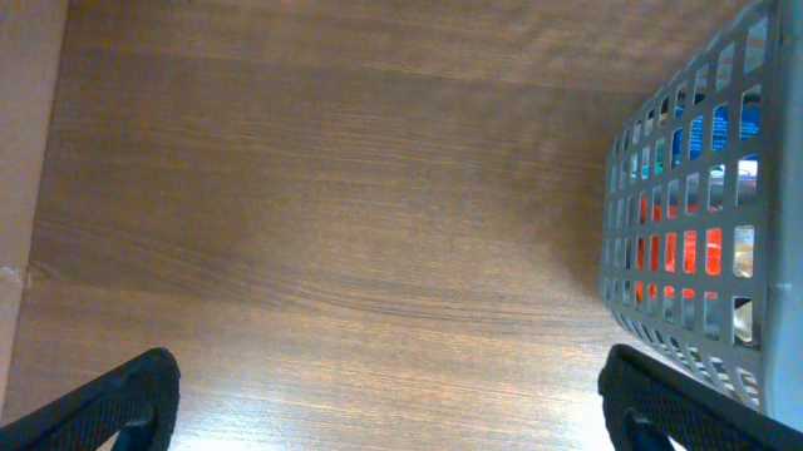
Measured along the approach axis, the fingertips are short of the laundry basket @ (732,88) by 14 cm.
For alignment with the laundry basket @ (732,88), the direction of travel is right.
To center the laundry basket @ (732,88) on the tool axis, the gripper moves 17 cm right and 5 cm up.
